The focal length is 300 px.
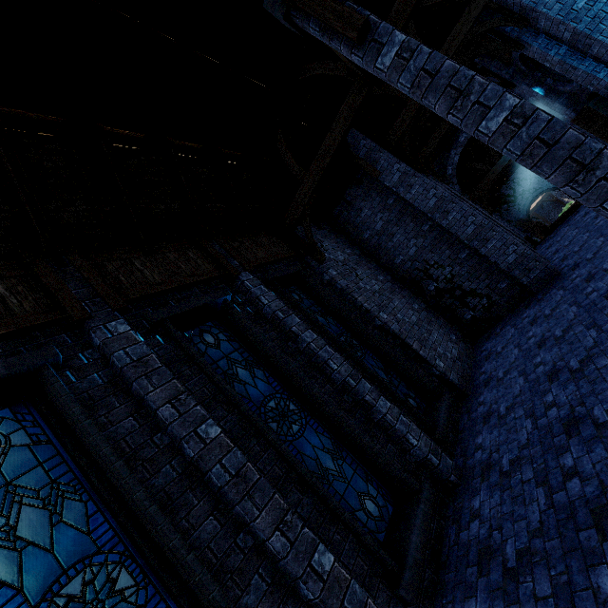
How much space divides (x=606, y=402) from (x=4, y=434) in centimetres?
727

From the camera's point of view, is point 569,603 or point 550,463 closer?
point 569,603

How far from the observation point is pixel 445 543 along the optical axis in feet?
14.9

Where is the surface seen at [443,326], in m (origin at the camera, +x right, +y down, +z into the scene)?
(4.76, 0.76, 10.41)

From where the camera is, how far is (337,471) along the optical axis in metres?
4.89

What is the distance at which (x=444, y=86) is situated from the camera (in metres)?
3.79

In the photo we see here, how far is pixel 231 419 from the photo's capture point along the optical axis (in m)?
4.38

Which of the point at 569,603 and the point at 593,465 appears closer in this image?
the point at 569,603

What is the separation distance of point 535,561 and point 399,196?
9.99 metres

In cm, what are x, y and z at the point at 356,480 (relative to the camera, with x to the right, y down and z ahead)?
(86, 286, 494)

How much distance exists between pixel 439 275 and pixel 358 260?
2.89m

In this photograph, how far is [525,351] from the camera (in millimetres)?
7027

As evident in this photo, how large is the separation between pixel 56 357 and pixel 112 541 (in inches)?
84.1

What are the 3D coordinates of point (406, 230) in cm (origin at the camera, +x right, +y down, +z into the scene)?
(367, -265, 1093)

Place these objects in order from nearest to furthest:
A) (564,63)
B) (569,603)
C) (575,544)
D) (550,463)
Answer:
(569,603) → (575,544) → (550,463) → (564,63)

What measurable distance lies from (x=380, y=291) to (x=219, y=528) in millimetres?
7973

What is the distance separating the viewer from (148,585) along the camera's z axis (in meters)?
2.97

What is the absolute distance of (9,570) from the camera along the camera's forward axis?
2.63 meters

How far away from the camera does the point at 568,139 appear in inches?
133

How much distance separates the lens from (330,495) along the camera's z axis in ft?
13.6

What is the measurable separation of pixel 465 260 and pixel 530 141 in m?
7.30

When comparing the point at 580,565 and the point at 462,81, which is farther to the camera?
the point at 462,81

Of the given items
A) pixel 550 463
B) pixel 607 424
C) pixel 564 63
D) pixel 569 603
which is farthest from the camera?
pixel 564 63
